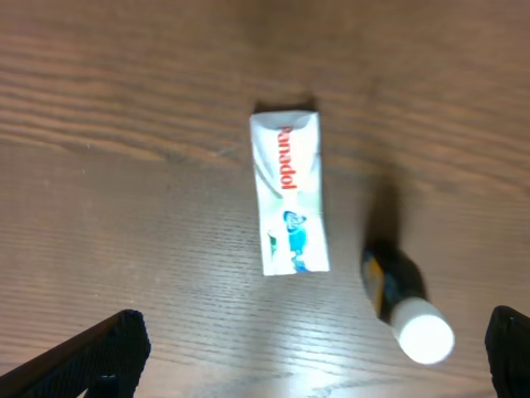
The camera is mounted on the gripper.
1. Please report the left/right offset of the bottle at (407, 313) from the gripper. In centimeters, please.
right by 5.9 cm
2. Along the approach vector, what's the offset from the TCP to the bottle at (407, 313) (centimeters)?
8.8 cm
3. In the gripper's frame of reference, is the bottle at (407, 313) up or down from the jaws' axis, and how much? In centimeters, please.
down by 8.0 cm
